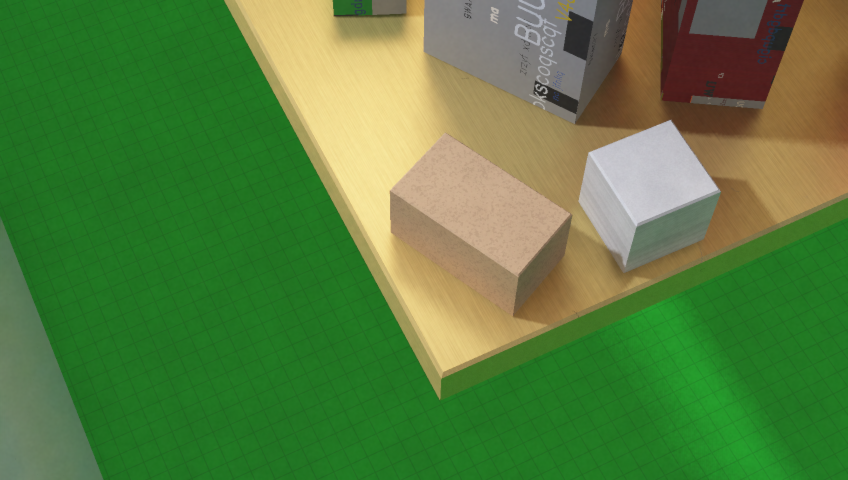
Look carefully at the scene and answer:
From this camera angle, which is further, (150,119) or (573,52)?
(150,119)

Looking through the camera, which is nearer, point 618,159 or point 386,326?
point 618,159

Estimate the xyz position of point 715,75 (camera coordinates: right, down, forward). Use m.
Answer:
(0.154, -0.087, 0.716)

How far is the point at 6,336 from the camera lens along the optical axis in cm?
94.4

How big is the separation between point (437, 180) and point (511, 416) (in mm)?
892

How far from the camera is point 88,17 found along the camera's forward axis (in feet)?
5.93

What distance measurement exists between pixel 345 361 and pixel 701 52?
914 millimetres

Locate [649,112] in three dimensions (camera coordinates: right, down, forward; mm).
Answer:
(122, -69, 736)

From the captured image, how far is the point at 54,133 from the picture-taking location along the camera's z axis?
1710 mm

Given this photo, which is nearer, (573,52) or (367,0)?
(573,52)

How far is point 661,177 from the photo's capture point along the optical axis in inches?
25.90

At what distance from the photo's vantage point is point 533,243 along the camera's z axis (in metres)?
0.65

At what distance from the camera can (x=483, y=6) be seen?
2.277ft

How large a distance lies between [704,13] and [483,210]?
0.15m

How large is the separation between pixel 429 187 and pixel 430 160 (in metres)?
0.02

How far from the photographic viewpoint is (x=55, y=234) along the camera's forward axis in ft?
5.36

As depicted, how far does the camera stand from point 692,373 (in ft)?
5.09

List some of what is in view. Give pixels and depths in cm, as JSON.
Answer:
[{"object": "cube", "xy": [648, 195], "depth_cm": 65.2}]
